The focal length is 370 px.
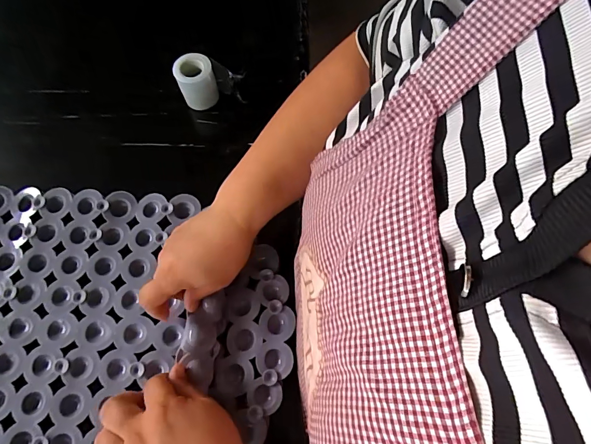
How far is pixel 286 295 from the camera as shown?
0.42 m

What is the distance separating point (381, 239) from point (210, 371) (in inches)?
10.73

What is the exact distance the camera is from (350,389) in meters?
0.20

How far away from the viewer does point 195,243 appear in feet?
1.17

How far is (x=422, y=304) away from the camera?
17.1cm

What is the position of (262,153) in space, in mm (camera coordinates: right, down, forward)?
(-33, -68, 368)

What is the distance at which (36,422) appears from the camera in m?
0.38

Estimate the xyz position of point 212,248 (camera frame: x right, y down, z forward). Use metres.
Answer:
(-0.079, 0.025, 0.354)

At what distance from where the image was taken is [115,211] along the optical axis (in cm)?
46.6

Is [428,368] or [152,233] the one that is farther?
[152,233]

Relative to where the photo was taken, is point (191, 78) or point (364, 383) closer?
point (364, 383)

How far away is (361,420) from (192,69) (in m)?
0.55

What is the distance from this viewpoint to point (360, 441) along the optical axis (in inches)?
7.11

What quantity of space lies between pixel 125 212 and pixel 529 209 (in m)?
0.45

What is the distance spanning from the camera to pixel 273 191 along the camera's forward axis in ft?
1.20

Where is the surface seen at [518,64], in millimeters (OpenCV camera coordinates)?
(104, -73, 171)

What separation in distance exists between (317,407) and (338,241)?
10.2cm

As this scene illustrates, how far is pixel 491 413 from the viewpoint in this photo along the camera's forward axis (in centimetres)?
13.7

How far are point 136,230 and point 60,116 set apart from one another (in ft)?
0.99

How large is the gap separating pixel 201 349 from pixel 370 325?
24.8 centimetres

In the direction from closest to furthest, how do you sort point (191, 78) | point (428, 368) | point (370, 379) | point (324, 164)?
point (428, 368)
point (370, 379)
point (324, 164)
point (191, 78)

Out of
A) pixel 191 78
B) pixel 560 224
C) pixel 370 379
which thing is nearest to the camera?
pixel 560 224

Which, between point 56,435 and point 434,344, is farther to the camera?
point 56,435
